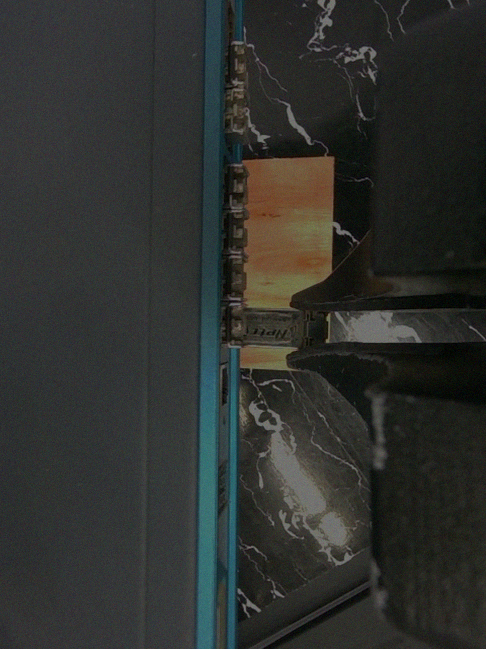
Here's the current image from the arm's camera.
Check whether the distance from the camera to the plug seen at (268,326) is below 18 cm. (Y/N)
Y
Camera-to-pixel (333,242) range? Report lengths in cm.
About 41.9 cm
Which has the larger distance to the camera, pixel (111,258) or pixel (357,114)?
Pixel (357,114)
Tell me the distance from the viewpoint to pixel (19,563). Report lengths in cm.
About 12.4 cm
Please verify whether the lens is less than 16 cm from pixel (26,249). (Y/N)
Y
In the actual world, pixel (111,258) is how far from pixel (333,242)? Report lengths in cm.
About 33.3 cm
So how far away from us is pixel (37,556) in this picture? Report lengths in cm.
About 12.2 cm
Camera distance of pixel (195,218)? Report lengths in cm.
About 11.4 cm
